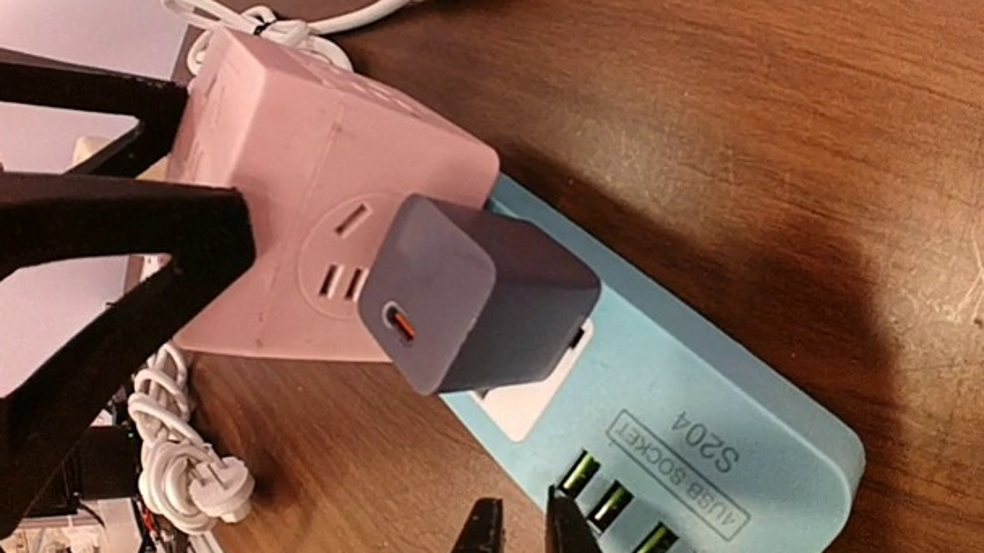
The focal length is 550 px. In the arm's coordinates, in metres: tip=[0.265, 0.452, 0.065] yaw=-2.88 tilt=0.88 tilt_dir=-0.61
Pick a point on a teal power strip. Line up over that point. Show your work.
Teal power strip: at (710, 475)
Going straight down, the gripper lands at: (642, 470)
Offset right in the image ≈ 0.031 m
Offset up in the image ≈ 0.009 m
Image right, in the arm's axes = (cos(yaw), sin(yaw)) = (cos(-2.88), sin(-2.88)) = (-0.966, -0.259)
Image up, in the arm's axes = (-sin(yaw), cos(yaw)) = (0.259, -0.966)
Move = offset right * image right + offset up * image up = 0.031 * (-0.966, -0.259) + 0.009 * (0.259, -0.966) = (-0.028, -0.017) m
Goal = tip + move = (0.265, 0.452) + (-0.028, -0.017) = (0.237, 0.435) m
Length of the move = sqrt((-0.028)^2 + (-0.017)^2) = 0.033 m
Already lined up (within 0.02 m)? 0.033 >= 0.02, so no
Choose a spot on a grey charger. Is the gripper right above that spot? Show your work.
Grey charger: at (472, 300)
Going straight down, the gripper lands at: (642, 470)
Offset right in the image ≈ 0.005 m (measured parallel to the ground, though from here the point appears left of the landing spot)
Offset up in the image ≈ 0.041 m
Image right, in the arm's axes = (cos(yaw), sin(yaw)) = (cos(-2.88), sin(-2.88)) = (-0.966, -0.259)
Image up, in the arm's axes = (-sin(yaw), cos(yaw)) = (0.259, -0.966)
Move = offset right * image right + offset up * image up = 0.005 * (-0.966, -0.259) + 0.041 * (0.259, -0.966) = (0.006, -0.041) m
Goal = tip + move = (0.265, 0.452) + (0.006, -0.041) = (0.271, 0.411) m
Length of the move = sqrt(0.006^2 + (-0.041)^2) = 0.041 m
Lined up (within 0.02 m)? 0.041 >= 0.02, so no
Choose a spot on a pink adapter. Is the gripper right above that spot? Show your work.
Pink adapter: at (325, 150)
Going straight down, the gripper lands at: (642, 470)
Offset right in the image ≈ -0.019 m
Offset up in the image ≈ 0.068 m
Image right, in the arm's axes = (cos(yaw), sin(yaw)) = (cos(-2.88), sin(-2.88)) = (-0.966, -0.259)
Image up, in the arm's axes = (-sin(yaw), cos(yaw)) = (0.259, -0.966)
Move = offset right * image right + offset up * image up = -0.019 * (-0.966, -0.259) + 0.068 * (0.259, -0.966) = (0.036, -0.061) m
Goal = tip + move = (0.265, 0.452) + (0.036, -0.061) = (0.301, 0.391) m
Length of the move = sqrt(0.036^2 + (-0.061)^2) = 0.071 m
Lined up (within 0.02 m)? 0.071 >= 0.02, so no
